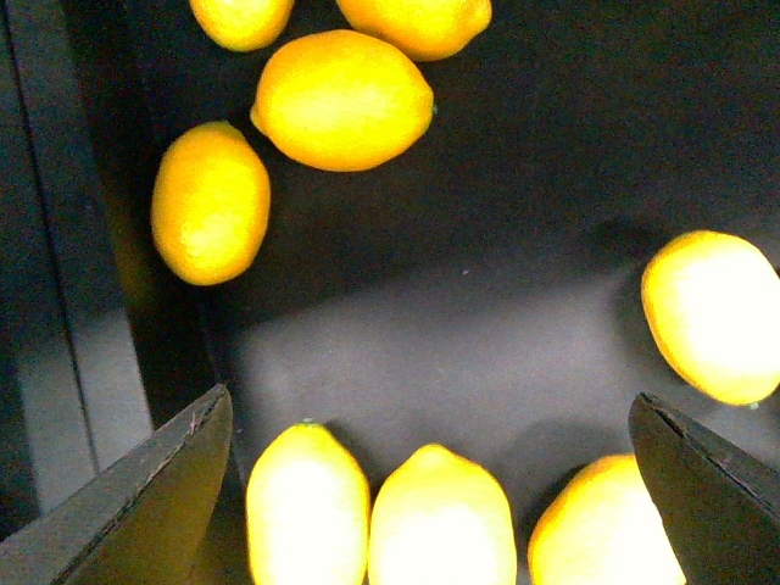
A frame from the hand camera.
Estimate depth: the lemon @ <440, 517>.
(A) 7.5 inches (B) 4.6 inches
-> A
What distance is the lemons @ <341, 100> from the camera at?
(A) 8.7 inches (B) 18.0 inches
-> A
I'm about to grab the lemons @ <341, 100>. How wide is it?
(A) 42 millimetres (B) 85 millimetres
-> B
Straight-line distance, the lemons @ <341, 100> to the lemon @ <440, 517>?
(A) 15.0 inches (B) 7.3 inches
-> B
